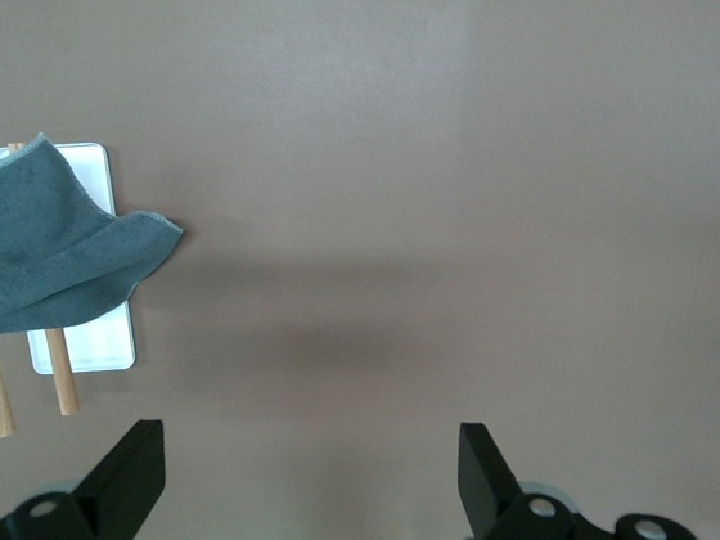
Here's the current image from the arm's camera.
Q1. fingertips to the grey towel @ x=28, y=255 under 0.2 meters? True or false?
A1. False

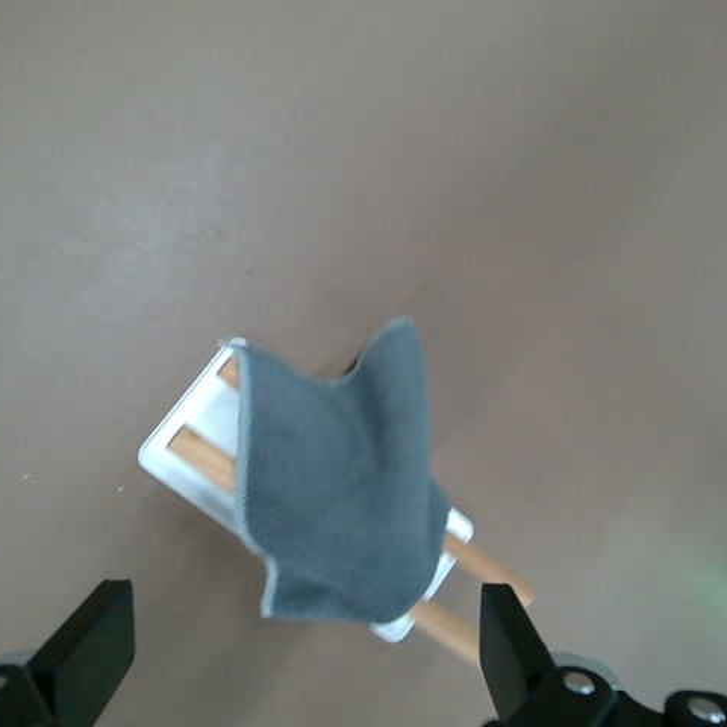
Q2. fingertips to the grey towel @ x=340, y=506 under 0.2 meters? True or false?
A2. True

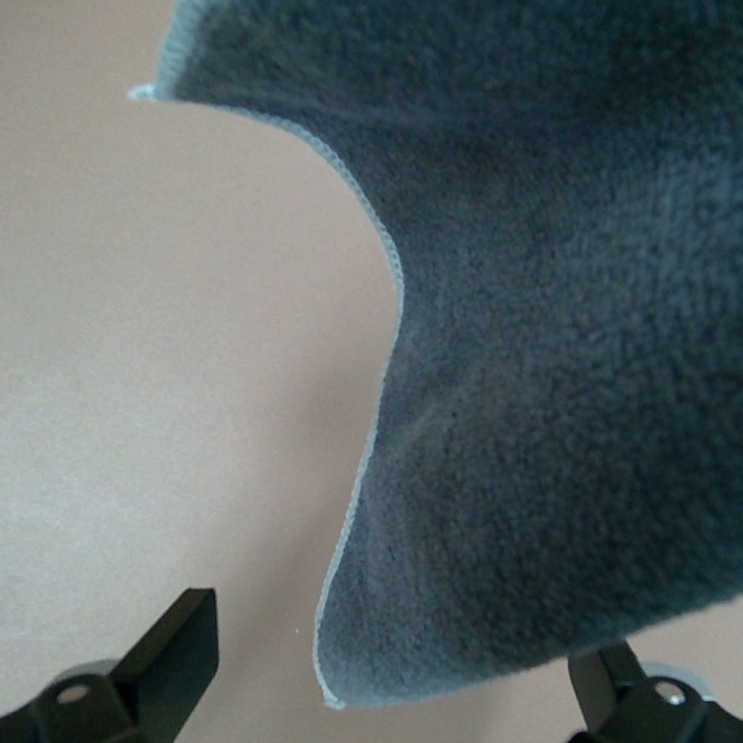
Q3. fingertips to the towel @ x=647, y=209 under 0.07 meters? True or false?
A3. False

